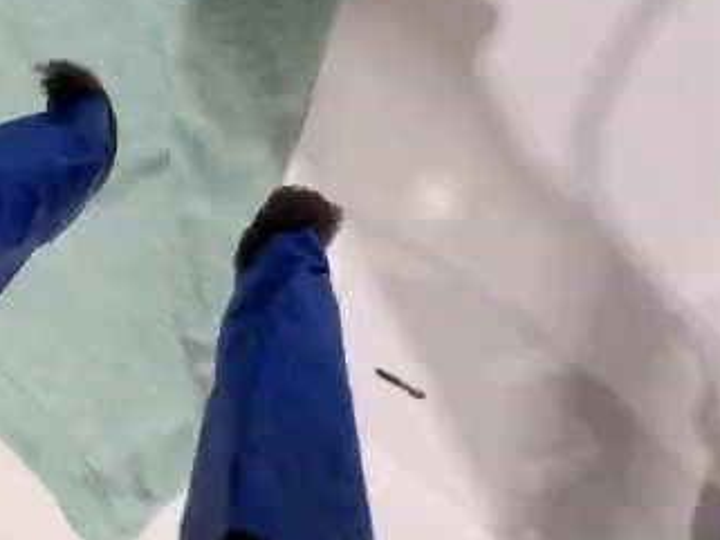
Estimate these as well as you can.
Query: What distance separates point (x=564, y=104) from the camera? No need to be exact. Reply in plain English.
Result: About 26 centimetres from the camera.
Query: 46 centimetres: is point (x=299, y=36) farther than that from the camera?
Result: No
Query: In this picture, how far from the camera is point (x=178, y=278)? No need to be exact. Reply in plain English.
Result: 31 centimetres from the camera.
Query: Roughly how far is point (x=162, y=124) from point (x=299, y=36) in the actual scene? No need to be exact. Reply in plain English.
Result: 5 centimetres
